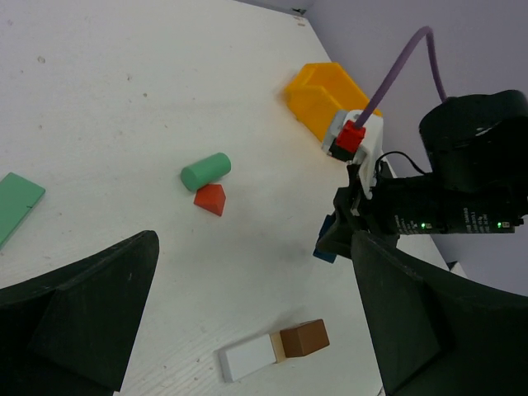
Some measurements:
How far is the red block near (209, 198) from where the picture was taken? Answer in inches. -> That's 15.2 in.
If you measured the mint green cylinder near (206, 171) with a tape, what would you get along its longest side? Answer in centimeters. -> About 6.5 cm.
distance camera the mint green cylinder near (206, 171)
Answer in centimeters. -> Roughly 38.0 cm.
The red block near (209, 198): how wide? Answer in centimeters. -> About 3.5 cm, judging by the image.
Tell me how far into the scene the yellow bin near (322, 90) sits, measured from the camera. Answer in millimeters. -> Its depth is about 545 mm.
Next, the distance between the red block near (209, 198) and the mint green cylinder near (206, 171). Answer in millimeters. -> approx 33 mm
